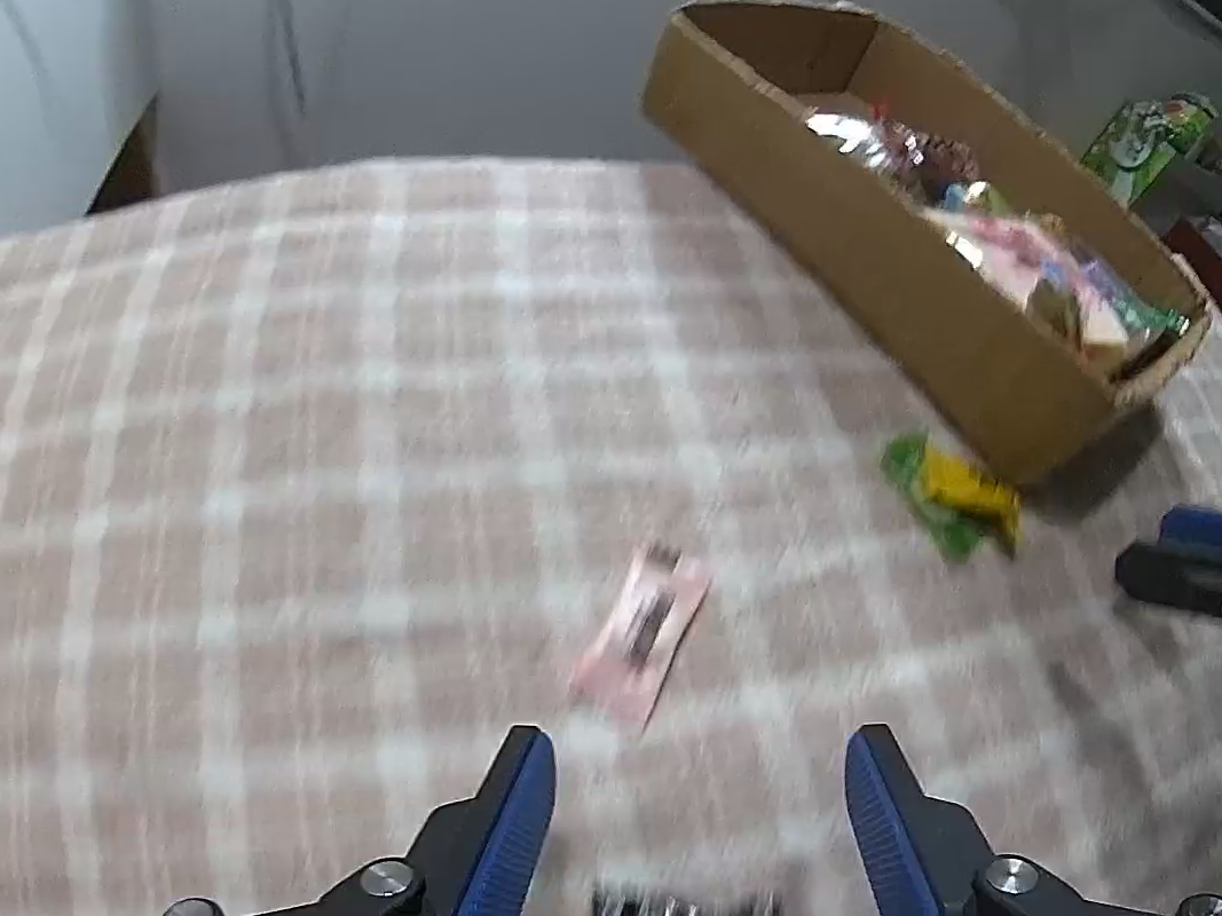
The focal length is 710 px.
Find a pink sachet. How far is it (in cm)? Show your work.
Pixel: (624, 664)
Opposite edges: (607, 617), (676, 648)
Size in the image = sqrt((676 - 607)**2 + (648 - 617)**2) = 76 px
Physical size ~ 2.0 cm
Distance from the camera = focal length * physical size / size in the image = 710 * 2.0 / 76 = 18.7 cm
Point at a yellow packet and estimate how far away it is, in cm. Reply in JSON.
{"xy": [955, 483], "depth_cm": 23.2}
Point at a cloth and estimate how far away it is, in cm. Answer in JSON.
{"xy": [236, 504], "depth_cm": 16.9}
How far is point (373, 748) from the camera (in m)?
0.15
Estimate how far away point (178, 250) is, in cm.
19.3
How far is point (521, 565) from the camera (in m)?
0.19
